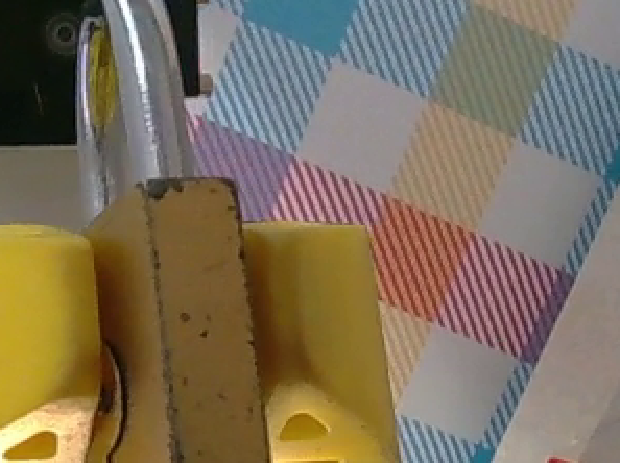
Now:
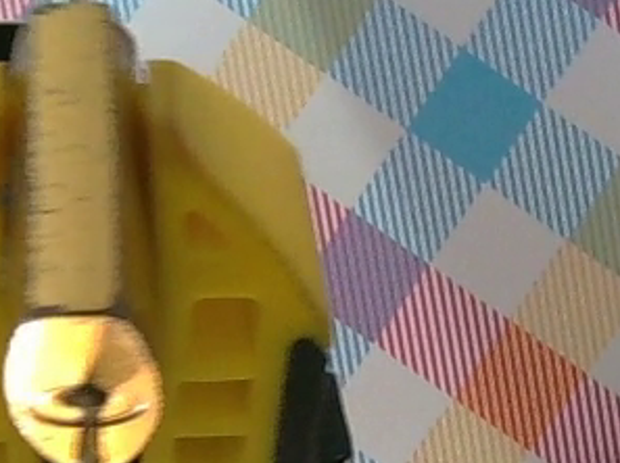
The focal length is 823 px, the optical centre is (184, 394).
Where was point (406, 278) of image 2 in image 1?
[273, 175]
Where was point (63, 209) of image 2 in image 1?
moved
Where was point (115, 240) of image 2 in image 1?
moved
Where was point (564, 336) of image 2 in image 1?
[445, 200]
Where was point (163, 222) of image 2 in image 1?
moved
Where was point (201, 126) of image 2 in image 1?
moved
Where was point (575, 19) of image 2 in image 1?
out of view
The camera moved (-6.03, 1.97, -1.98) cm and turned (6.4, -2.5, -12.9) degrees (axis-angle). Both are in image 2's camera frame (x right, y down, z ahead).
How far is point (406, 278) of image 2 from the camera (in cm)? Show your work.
In image 1: (273, 175)
Lens distortion: small
Without the rotation = (273, 175) rotated by (-6.4, 2.5, 12.9) degrees = (343, 298)
Parallax in x = 343 − 406 = -63 px
Pixels from centre = 343 − 184 = 159 px
Depth = (focal length × move right − pixels from centre × move ahead) ÷ parallax = (823 × (-6.03) − 159 × (-1.98)) ÷ (-63) = (-4962.69 − (-314.82)) ÷ (-63) = -4647.87 ÷ (-63) = 73.8 cm
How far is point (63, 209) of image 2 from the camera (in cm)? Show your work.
In image 1: it moved, so can't triangulate
Depth by eye ≈ 7.9 cm
